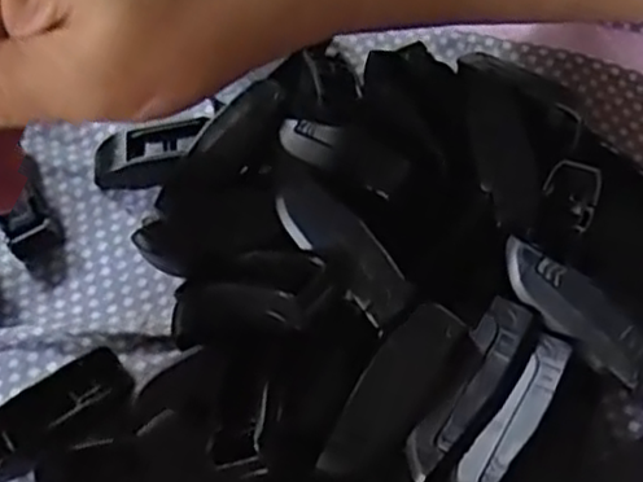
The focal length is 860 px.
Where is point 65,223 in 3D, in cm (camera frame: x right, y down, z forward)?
(-8.9, -0.6, 30.1)

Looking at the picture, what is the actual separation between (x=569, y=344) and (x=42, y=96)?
15.0cm

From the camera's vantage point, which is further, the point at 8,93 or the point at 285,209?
the point at 285,209

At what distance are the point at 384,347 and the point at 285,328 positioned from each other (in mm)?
27

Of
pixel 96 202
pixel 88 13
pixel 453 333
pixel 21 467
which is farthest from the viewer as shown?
pixel 96 202

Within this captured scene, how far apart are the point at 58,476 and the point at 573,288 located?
0.15 m

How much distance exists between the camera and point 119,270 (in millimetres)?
291

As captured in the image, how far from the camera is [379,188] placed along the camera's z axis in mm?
243

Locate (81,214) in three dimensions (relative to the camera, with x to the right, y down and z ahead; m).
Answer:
(-0.084, -0.009, 0.302)

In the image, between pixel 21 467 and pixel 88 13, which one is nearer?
pixel 88 13

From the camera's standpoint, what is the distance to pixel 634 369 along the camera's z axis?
231mm

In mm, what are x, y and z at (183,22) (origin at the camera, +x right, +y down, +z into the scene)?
(-32, -50, 196)

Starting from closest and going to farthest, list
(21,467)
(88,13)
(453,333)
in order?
(88,13) < (453,333) < (21,467)

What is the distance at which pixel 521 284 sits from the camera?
0.783 feet

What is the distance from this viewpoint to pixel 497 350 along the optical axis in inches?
9.08

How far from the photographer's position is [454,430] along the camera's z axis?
22.5cm

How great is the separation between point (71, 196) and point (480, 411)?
163 mm

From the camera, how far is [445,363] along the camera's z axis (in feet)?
0.75

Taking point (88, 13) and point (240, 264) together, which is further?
point (240, 264)

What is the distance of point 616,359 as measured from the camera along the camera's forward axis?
0.23m

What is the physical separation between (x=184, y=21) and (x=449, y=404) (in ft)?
0.39

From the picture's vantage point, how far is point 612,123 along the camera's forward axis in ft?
0.98
